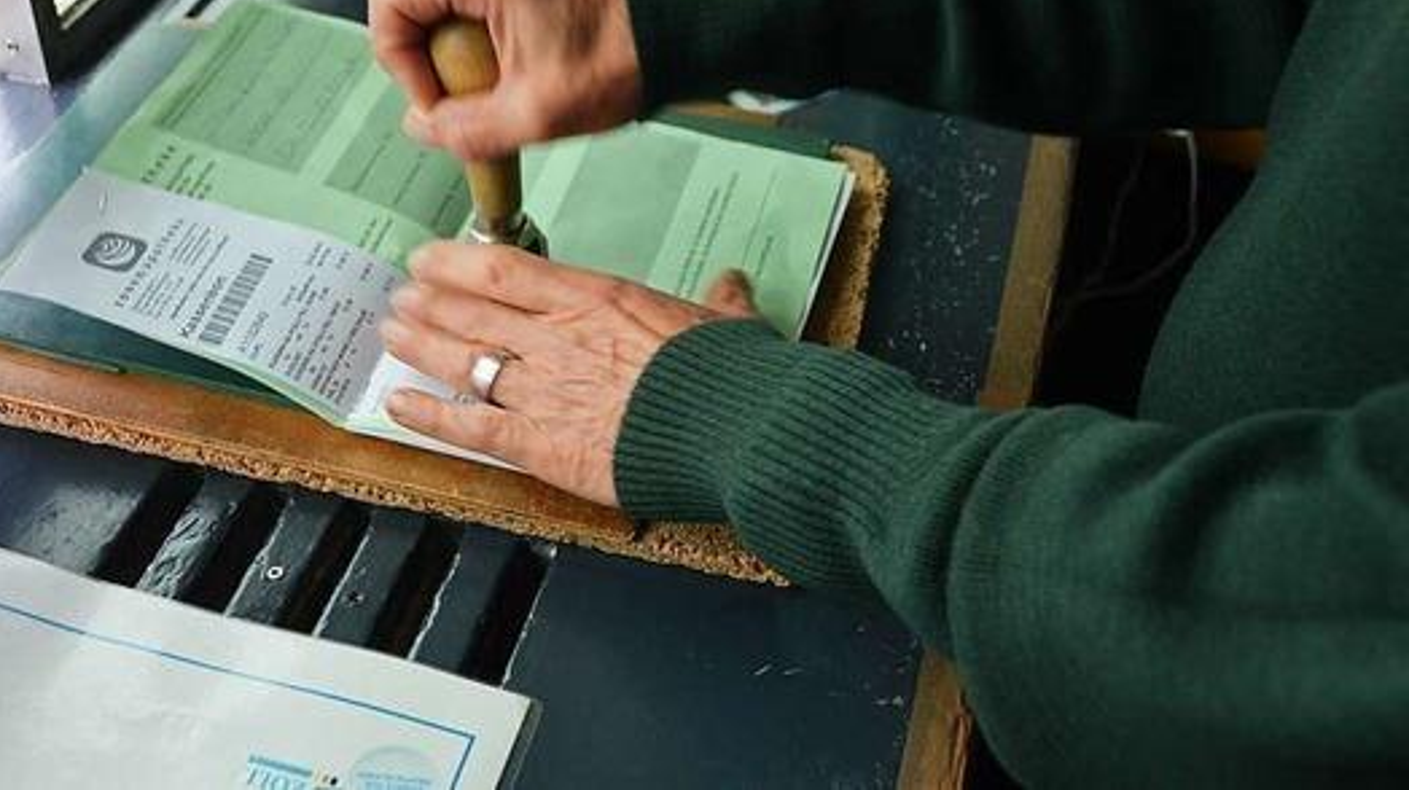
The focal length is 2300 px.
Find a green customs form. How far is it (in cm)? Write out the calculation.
Location: (377, 197)
Edges: (14, 253), (845, 205)
Span in pixels = sqrt((845 - 14)^2 + (253 - 205)^2) = 832 px
True span: about 33.6 cm
Distance = focal length * true span / span in pixels = 2300 * 33.6 / 832 = 92.9 cm
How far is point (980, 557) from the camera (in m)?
0.711
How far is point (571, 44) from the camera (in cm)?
84.5
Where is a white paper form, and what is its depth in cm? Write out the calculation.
Location: (227, 294)
Edges: (44, 218), (490, 460)
Span in pixels = sqrt((490 - 44)^2 + (460 - 218)^2) = 507 px
True span: about 19.4 cm
Distance = focal length * true span / span in pixels = 2300 * 19.4 / 507 = 88.0 cm
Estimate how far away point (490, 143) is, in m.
0.851
